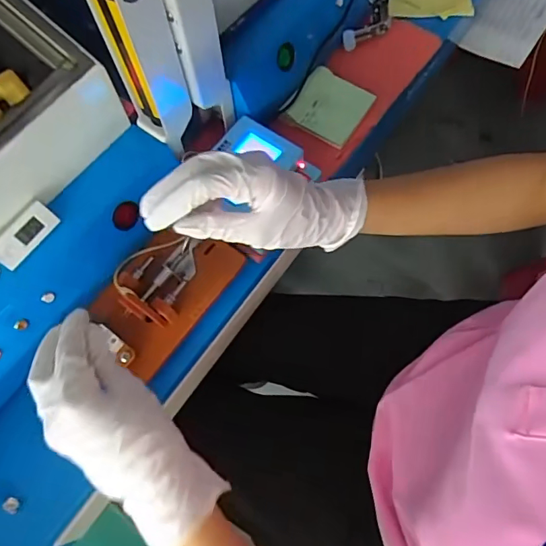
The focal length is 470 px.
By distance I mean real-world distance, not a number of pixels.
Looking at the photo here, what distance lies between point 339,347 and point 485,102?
2.960 ft

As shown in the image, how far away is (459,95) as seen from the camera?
4.009 feet

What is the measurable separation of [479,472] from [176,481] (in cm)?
17.6

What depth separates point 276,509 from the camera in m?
0.504

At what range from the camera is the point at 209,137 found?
1.752 ft

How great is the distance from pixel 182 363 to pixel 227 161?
0.689 ft

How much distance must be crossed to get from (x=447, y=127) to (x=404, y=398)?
108.5 centimetres

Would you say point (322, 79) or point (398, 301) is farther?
point (398, 301)

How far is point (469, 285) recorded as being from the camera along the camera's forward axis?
1.038 meters

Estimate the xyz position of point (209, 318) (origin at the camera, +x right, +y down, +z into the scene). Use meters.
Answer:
(-0.061, 0.042, 0.450)

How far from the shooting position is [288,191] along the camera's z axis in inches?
12.70

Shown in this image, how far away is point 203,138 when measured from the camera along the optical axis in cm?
53.4

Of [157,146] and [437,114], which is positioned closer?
[157,146]

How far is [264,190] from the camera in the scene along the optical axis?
0.314 metres

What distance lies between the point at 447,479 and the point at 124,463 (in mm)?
205

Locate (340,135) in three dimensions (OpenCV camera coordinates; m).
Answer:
(0.072, -0.147, 0.505)

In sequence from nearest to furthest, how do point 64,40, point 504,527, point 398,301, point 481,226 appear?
point 504,527
point 64,40
point 481,226
point 398,301

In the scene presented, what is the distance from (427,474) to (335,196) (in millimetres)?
217

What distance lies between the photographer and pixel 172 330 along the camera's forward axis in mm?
430

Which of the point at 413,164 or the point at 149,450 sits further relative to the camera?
the point at 413,164

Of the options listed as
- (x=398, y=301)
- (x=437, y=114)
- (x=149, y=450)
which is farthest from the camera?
(x=437, y=114)

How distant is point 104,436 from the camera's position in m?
0.289

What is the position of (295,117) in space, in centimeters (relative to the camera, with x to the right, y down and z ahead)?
(2.5, -16.9, 51.0)
